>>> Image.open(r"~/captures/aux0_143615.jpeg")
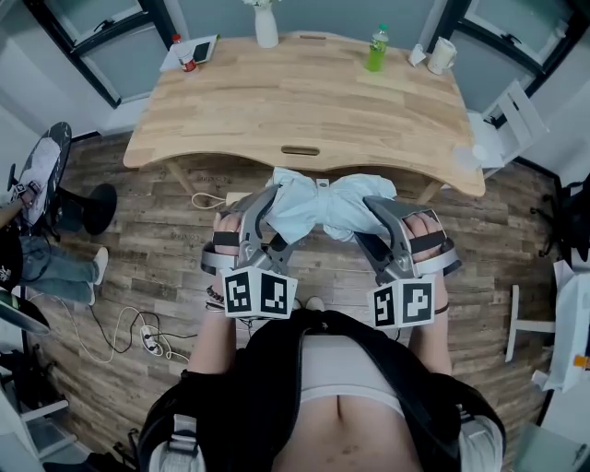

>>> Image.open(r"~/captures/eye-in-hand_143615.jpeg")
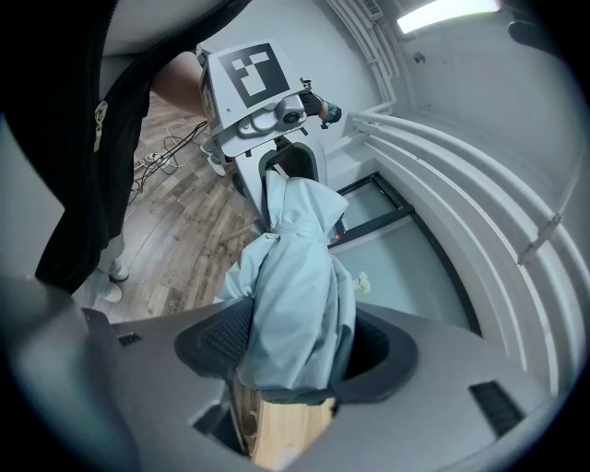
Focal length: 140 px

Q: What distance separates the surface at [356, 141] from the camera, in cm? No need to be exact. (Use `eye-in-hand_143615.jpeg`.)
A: 218
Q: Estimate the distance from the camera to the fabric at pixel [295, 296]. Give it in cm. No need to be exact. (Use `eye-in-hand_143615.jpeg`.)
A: 9
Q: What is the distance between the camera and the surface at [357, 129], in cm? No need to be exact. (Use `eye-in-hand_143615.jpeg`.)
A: 212
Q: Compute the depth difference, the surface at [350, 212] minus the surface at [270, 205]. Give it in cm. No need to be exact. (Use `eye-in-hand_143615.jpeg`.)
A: 182
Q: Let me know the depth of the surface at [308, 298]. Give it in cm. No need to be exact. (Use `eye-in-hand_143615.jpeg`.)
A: 9
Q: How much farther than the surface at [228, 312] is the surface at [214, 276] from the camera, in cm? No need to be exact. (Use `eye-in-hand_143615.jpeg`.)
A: 97
